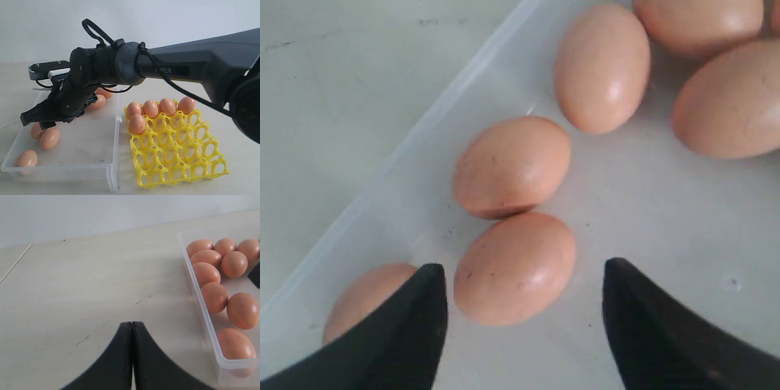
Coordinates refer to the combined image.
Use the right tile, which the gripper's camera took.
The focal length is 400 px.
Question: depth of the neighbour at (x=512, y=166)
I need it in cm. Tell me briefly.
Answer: Around 16 cm.

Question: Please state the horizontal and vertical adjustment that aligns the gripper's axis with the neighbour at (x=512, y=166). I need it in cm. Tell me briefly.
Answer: 0 cm left and 2 cm up, then it's aligned.

